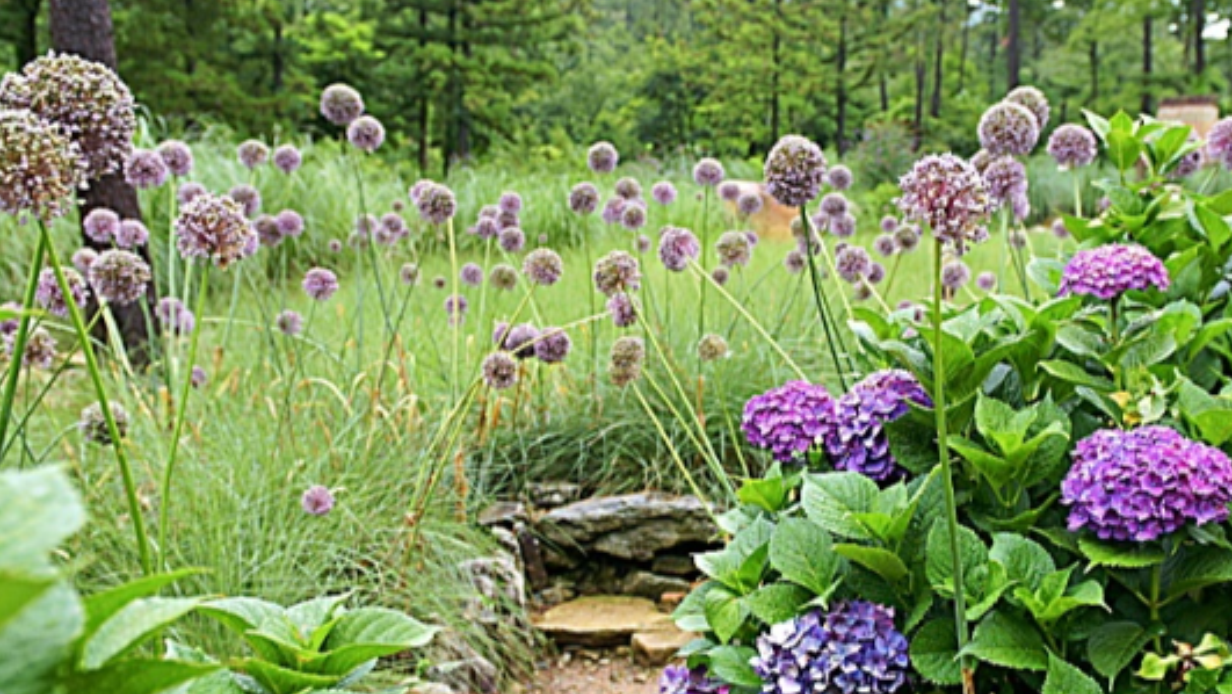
Of the flat stone slab seen at x=602, y=620 and the violet hydrangea flower seen at x=1147, y=483, the camera is closer to the violet hydrangea flower.
Along the camera's viewing axis, the allium stem seen at x=959, y=597 is 1.25 metres out.
